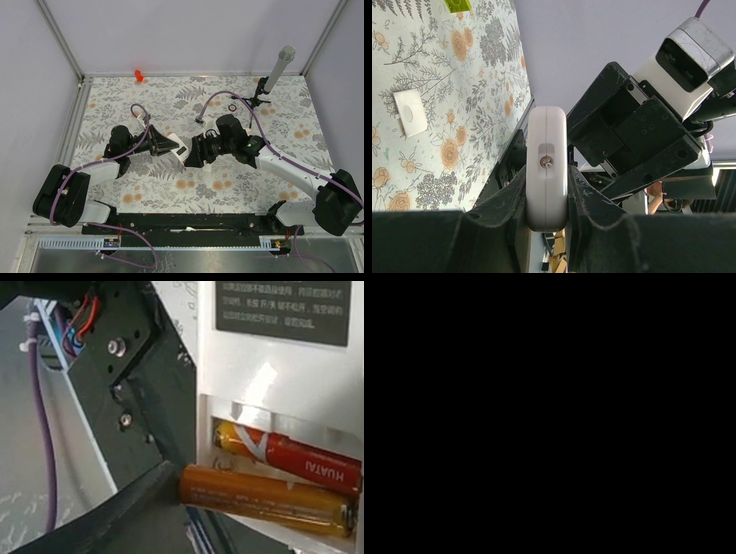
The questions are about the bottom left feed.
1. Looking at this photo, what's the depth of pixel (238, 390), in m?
I'd estimate 0.135m.
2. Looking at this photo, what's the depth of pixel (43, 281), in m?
I'd estimate 0.437m.
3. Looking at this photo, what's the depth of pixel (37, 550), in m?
I'd estimate 0.095m.
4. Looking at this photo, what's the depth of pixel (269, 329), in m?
I'd estimate 0.124m.
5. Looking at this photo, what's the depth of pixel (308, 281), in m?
I'd estimate 0.114m.
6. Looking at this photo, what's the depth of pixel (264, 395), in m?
I'd estimate 0.129m.
